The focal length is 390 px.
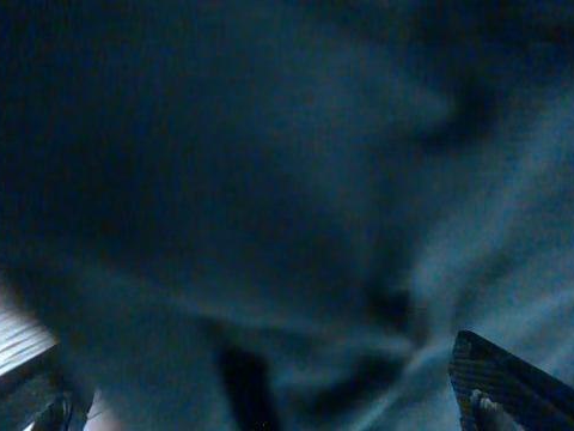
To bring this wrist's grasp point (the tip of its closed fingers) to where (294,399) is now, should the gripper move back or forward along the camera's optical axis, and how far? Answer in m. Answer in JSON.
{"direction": "forward", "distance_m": 0.035}

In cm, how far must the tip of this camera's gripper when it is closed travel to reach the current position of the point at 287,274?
2.2

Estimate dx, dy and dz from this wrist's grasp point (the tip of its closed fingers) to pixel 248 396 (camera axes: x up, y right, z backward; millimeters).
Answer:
(-23, -8, -26)

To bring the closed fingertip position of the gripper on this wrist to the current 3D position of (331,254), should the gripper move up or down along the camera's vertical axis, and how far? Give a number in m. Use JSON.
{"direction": "up", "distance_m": 0.023}

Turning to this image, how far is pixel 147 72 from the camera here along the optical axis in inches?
2.88

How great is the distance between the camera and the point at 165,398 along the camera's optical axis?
0.107 meters

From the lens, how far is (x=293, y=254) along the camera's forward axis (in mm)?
107

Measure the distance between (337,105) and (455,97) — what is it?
0.122 ft

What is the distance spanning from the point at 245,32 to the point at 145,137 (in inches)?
1.15

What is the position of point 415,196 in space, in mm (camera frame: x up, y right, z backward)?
(6, 39, -118)

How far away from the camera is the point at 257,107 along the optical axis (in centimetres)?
8.5

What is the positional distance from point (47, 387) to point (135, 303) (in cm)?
2.4

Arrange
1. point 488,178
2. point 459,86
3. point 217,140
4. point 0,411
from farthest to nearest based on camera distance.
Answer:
point 488,178 > point 459,86 > point 217,140 > point 0,411

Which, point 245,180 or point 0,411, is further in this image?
point 245,180

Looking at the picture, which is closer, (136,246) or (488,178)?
(136,246)

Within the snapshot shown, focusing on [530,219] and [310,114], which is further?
[530,219]

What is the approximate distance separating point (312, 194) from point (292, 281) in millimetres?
26

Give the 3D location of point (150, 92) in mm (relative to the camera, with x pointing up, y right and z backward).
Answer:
(24, -27, -75)

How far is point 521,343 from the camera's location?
0.186 m

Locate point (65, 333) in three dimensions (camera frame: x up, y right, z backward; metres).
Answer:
(-0.027, -0.051, -0.087)

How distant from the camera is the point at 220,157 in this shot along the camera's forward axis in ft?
0.283

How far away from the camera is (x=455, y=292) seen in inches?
5.75

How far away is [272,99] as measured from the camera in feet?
0.282

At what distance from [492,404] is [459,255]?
0.219 ft

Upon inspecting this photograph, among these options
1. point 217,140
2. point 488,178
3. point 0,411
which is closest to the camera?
point 0,411

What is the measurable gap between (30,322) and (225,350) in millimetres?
49

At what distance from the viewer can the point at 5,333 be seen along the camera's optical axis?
0.082 metres
